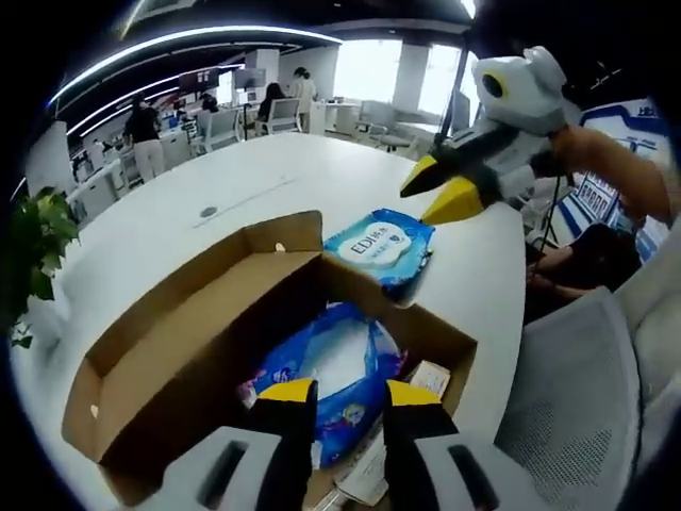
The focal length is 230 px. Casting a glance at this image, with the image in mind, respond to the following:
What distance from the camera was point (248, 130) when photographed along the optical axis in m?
2.644

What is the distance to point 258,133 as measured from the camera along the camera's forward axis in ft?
7.798

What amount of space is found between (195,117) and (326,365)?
296.1 centimetres

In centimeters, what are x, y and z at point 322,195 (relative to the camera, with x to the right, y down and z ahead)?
(-6.1, -17.8, 45.8)

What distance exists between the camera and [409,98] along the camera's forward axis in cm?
311.5

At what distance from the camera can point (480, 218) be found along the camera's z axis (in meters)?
0.485

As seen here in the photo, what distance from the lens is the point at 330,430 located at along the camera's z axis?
13.4 cm

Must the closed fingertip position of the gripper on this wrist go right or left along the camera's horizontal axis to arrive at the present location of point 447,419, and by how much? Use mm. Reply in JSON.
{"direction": "right", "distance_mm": 40}

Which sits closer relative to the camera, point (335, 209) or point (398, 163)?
point (335, 209)

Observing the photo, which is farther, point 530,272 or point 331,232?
point 530,272

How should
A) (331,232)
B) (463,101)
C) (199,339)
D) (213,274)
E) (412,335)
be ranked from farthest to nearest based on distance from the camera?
1. (463,101)
2. (331,232)
3. (213,274)
4. (412,335)
5. (199,339)

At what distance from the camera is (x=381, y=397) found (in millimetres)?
153

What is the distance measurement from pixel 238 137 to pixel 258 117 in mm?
532

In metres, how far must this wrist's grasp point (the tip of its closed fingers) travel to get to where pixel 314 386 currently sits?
0.029

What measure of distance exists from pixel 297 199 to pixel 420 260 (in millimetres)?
292

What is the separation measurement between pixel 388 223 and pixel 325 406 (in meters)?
0.274

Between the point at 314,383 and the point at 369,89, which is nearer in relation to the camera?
the point at 314,383

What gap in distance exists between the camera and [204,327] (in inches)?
5.70

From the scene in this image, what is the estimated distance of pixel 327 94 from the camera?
371.3 cm

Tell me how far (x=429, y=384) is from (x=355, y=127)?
14.975 feet

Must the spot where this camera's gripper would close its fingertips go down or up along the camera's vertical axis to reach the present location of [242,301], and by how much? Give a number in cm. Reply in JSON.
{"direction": "up", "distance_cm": 3.2}

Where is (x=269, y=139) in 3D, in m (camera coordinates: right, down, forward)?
(-0.372, -0.630, 0.835)

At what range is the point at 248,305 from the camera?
0.492 ft

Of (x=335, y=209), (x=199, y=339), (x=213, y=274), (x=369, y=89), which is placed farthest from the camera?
(x=369, y=89)

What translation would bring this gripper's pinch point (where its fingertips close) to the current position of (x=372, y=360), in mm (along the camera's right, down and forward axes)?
(19, 13, 42)

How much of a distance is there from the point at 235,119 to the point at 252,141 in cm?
168.5

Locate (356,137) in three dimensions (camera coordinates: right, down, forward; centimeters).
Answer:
(11.1, -267.7, 368.7)
